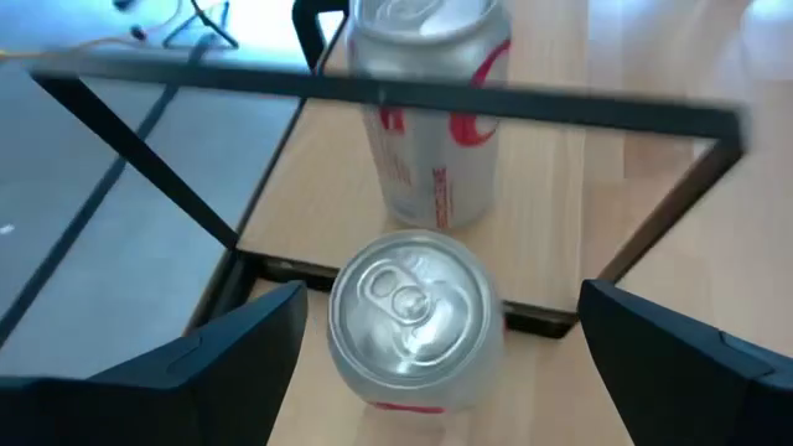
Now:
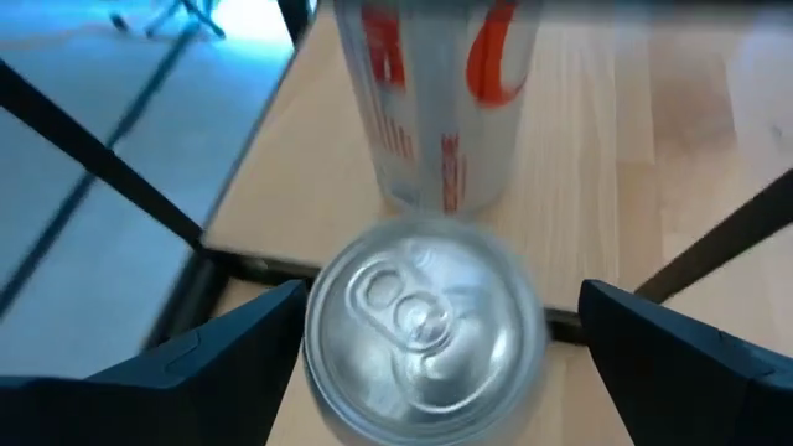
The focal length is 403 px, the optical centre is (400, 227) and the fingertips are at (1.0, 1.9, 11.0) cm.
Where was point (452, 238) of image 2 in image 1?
[434, 247]
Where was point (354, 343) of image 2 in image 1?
[365, 320]
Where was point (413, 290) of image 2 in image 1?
[404, 284]
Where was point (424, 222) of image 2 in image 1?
[415, 236]
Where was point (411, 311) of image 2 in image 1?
[404, 298]
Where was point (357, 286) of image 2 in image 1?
[365, 282]
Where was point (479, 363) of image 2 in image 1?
[450, 332]
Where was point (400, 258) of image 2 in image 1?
[396, 262]
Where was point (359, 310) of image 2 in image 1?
[367, 298]
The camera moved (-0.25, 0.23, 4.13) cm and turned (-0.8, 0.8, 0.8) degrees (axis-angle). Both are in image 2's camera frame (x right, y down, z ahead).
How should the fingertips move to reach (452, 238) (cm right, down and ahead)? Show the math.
Same point in image 1: (434, 247)
Lens distortion: small
With the camera's turn undone = (434, 247) rotated by (0.8, -0.8, -0.8) degrees = (429, 241)
Parallax in x = 429 − 452 = -23 px
Pixels from centre = 429 − 400 = 29 px
Depth = (focal length × move right − pixels from centre × move ahead) / parallax = (403 × (-0.25) − 29 × 4.13) / (-23) = (-100.75 − 119.77) / (-23) = -220.52 / (-23) = 9.6 cm
Right of the camera = (x − centre x) × depth / focal length = (452 − 400) × 9.6 / 403 = 1.2 cm
Down from the camera = (y − centre y) × depth / focal length = (238 − 227) × 9.6 / 403 = 0.3 cm
From the fingertips = (right, down, depth) − fingertips = (1.2, 0.3, 9.6) − (1.0, 1.9, 11.0) = (0.2, -1.6, -1.4) cm
Between the fingers? no
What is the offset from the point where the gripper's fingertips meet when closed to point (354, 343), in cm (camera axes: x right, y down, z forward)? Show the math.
Same point in image 1: (365, 320)
Lens distortion: small
With the camera's turn undone = (365, 320) rotated by (0.8, -0.8, -0.8) degrees = (361, 315)
Parallax in y = 315 − 343 = -28 px
Pixels from centre = 315 − 227 = 88 px
Depth = (focal length × move down − pixels from centre × move ahead) / parallax = (403 × 0.23 − 88 × 4.13) / (-28) = (92.69 − 363.44) / (-28) = -270.75 / (-28) = 9.7 cm
Right of the camera = (x − centre x) × depth / focal length = (354 − 400) × 9.7 / 403 = -1.1 cm
Down from the camera = (y − centre y) × depth / focal length = (343 − 227) × 9.7 / 403 = 2.8 cm
From the fingertips = (right, down, depth) − fingertips = (-1.1, 2.8, 9.7) − (1.0, 1.9, 11.0) = (-2.1, 0.9, -1.3) cm
Between the fingers? maybe
